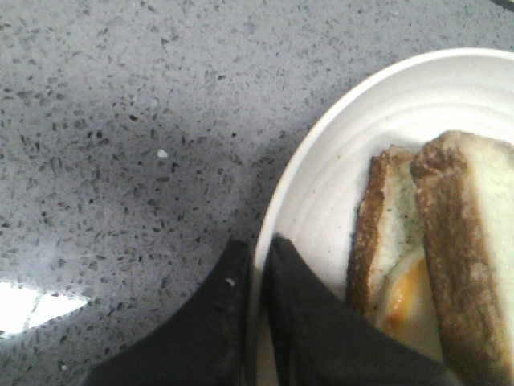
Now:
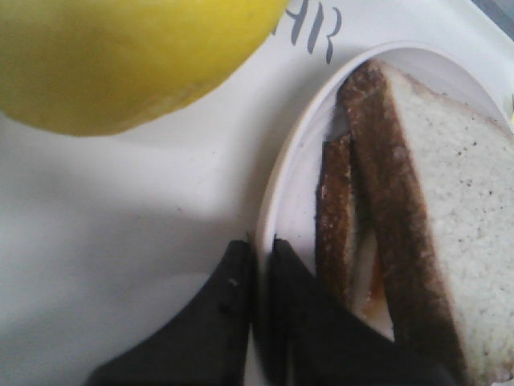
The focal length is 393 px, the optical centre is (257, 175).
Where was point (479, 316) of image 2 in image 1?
out of view
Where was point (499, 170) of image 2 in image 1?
out of view
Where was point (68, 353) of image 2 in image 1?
out of view
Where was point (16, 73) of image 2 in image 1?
out of view
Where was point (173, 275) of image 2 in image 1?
out of view
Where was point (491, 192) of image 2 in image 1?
out of view
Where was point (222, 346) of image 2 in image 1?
on the gripper
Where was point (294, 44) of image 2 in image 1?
out of view
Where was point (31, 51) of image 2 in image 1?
out of view
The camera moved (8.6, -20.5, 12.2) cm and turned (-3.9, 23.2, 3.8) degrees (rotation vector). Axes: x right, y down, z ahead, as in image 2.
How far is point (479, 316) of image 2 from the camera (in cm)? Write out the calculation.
In image 1: out of view, so can't triangulate
Estimated depth ≈ 12.5 cm
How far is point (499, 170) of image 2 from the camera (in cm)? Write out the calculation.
In image 1: out of view, so can't triangulate
Estimated depth ≈ 16.9 cm
